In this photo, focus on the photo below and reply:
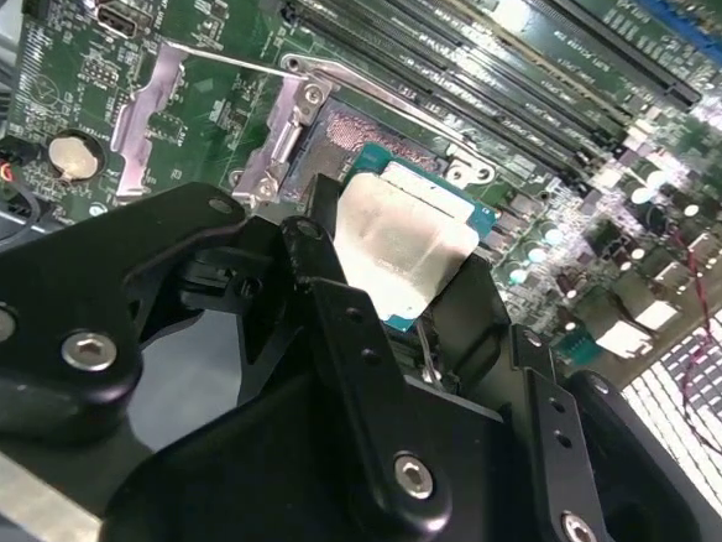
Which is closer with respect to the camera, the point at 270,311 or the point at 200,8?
the point at 270,311

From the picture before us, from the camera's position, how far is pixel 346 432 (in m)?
0.069

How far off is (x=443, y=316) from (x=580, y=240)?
0.123 metres

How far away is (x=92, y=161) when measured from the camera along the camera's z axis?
0.682 feet

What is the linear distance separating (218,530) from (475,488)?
41 mm

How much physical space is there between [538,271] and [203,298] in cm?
19.2

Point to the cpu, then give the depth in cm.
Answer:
(401, 248), 14.7 cm

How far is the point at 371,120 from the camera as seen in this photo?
0.202m

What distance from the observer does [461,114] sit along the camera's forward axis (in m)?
0.201

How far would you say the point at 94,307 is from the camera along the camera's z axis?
0.069 m

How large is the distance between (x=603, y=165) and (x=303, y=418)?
17.8 cm

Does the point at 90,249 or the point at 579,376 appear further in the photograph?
the point at 579,376

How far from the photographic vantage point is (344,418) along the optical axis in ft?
0.230

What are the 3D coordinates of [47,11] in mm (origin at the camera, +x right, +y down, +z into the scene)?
(-118, -97, 180)

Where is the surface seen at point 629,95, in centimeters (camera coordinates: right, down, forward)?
(11.1, -7.2, 19.9)

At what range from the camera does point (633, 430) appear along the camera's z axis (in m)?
0.103

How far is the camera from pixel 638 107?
0.660ft
